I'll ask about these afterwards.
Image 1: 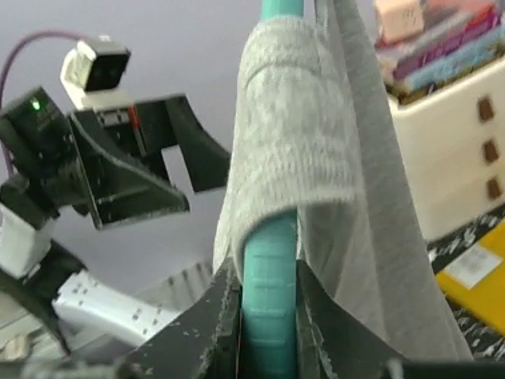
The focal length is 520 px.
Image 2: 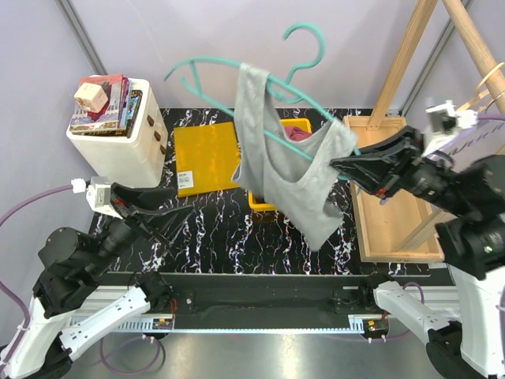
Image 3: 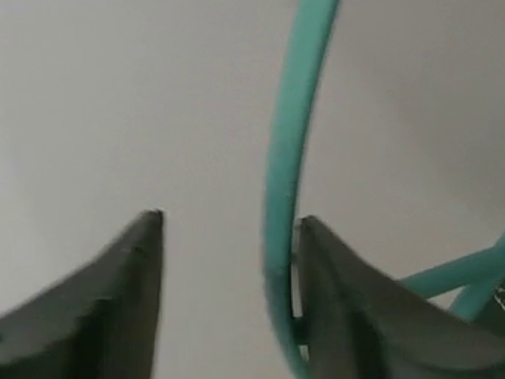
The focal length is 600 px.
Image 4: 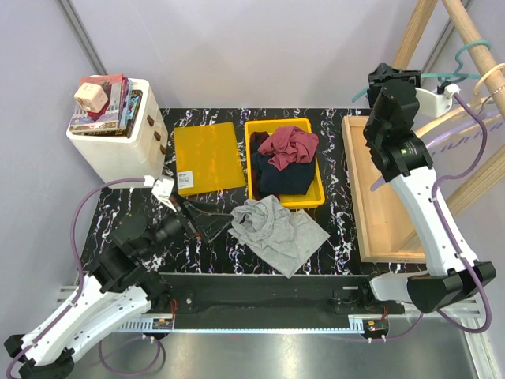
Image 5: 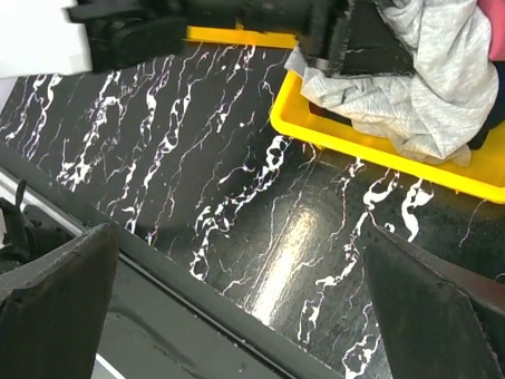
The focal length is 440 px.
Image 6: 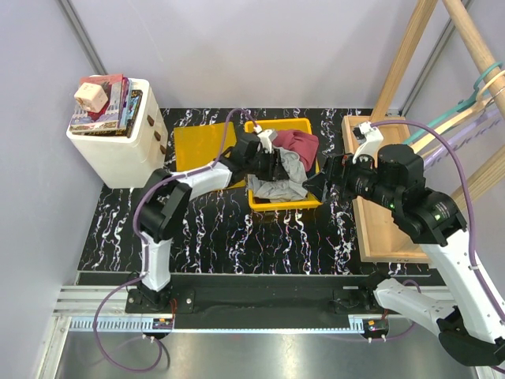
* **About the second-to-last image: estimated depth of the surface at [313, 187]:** 501 mm
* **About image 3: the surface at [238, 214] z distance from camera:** 586 mm
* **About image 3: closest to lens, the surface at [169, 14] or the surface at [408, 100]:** The surface at [169, 14]
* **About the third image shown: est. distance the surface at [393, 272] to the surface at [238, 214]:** 197 mm
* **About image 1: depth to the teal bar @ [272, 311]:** 103 mm
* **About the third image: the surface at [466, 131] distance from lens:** 600 mm
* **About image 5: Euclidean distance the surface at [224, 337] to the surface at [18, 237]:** 283 mm
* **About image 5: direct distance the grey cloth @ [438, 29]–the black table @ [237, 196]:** 292 mm
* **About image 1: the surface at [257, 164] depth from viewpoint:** 112 mm
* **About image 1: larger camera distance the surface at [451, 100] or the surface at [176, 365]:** The surface at [451, 100]
